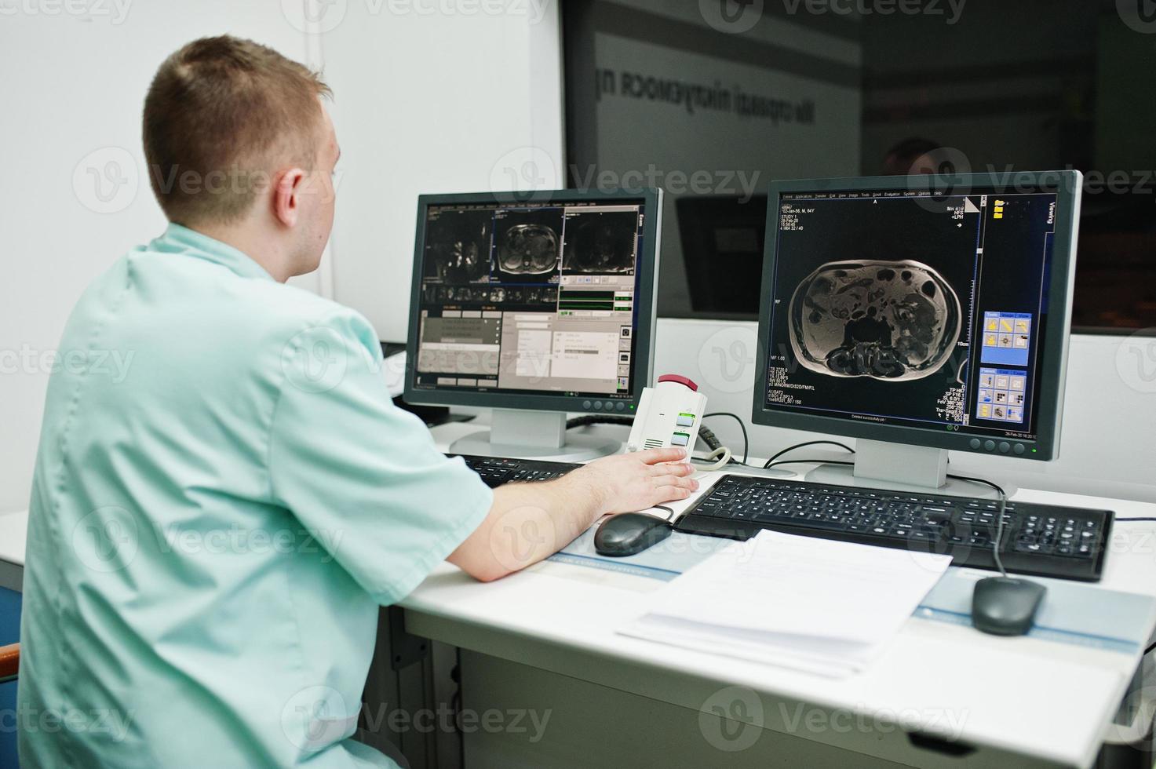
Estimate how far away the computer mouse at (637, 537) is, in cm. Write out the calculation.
Edge pixels: (593, 540), (672, 527)
Real span: about 10.2 cm
Apparent span = sqrt((672 - 593)^2 + (540 - 527)^2) = 80 px
Focal length: about 890 px
Depth = focal length * real span / apparent span = 890 * 10.2 / 80 = 113.5 cm
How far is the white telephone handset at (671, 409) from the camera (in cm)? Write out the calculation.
Edge pixels: (680, 375), (659, 448)
Real span: about 13.3 cm
Apparent span = sqrt((680 - 659)^2 + (448 - 375)^2) = 76 px
Depth = focal length * real span / apparent span = 890 * 13.3 / 76 = 155.8 cm
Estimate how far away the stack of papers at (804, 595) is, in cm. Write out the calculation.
Edge pixels: (619, 630), (949, 558)
Real span: about 35.4 cm
Apparent span = sqrt((949 - 619)^2 + (630 - 558)^2) = 338 px
Depth = focal length * real span / apparent span = 890 * 35.4 / 338 = 93.2 cm
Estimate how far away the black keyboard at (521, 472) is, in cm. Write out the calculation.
Edge pixels: (447, 456), (580, 464)
Real span: about 22.1 cm
Apparent span = sqrt((580 - 447)^2 + (464 - 456)^2) = 133 px
Depth = focal length * real span / apparent span = 890 * 22.1 / 133 = 147.9 cm
